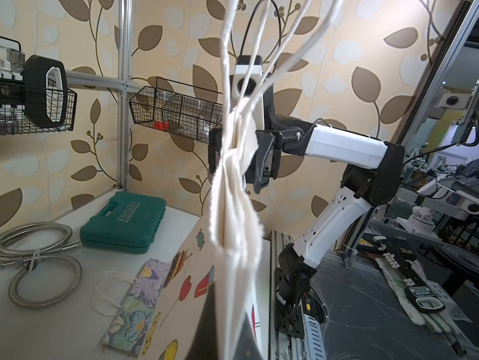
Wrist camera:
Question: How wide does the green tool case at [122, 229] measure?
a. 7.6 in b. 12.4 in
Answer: a. 7.6 in

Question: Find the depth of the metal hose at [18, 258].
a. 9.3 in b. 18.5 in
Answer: b. 18.5 in

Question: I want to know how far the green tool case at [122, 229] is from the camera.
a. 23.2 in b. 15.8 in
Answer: a. 23.2 in

